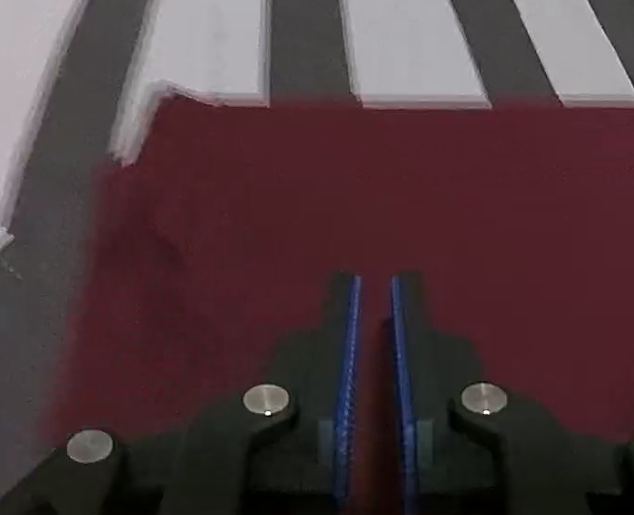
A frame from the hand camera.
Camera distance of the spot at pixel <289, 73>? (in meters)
It's 0.238 m away.
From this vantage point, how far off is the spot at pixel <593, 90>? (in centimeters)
Close to 24.9 cm.
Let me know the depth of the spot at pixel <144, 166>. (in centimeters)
Somewhere near 19.7 cm.
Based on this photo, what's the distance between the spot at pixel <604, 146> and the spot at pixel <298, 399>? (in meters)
0.186 m or so.
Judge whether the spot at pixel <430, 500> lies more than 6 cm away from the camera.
yes
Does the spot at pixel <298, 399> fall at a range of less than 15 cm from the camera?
yes
